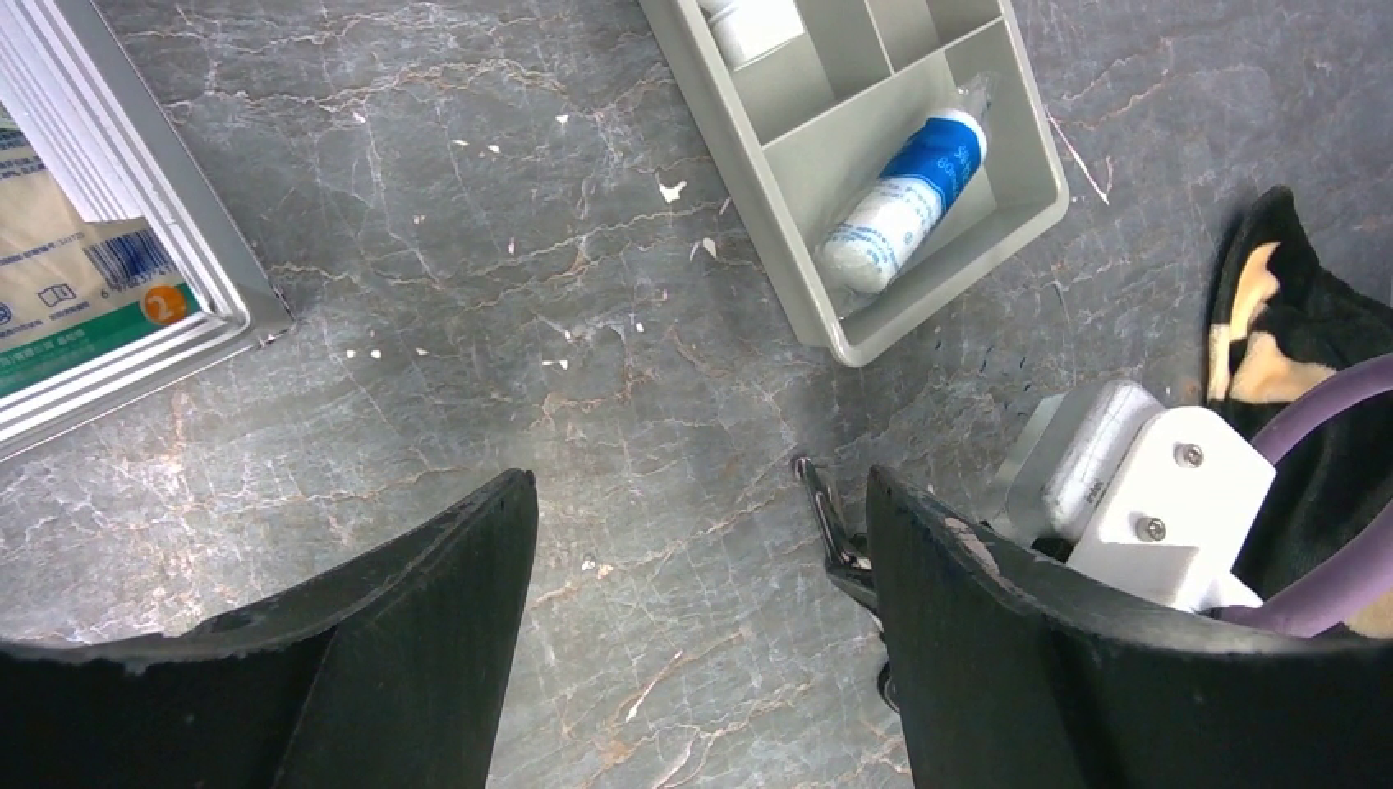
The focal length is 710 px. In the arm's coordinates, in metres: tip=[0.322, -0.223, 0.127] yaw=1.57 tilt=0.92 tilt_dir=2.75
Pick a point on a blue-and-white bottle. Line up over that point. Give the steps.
Blue-and-white bottle: at (868, 247)
Spot straight below the gripper: (554, 435)
Offset right in the picture ≈ 0.110 m
Offset up in the picture ≈ 0.068 m
Picture right, in the arm's axes = (cos(yaw), sin(yaw)) = (cos(1.57), sin(1.57)) = (0.001, 1.000)
Picture up, in the arm's axes = (-sin(yaw), cos(yaw)) = (-1.000, 0.001)
Move = offset right * picture right + offset up * picture up = 0.110 * (0.001, 1.000) + 0.068 * (-1.000, 0.001) = (-0.068, 0.110) m
Target = tip + move = (0.322, -0.223) + (-0.068, 0.110) = (0.254, -0.113) m
Distance to move = sqrt((-0.068)^2 + 0.110^2) = 0.129 m
Already lined up (within 0.02 m)? 0.129 >= 0.02, so no
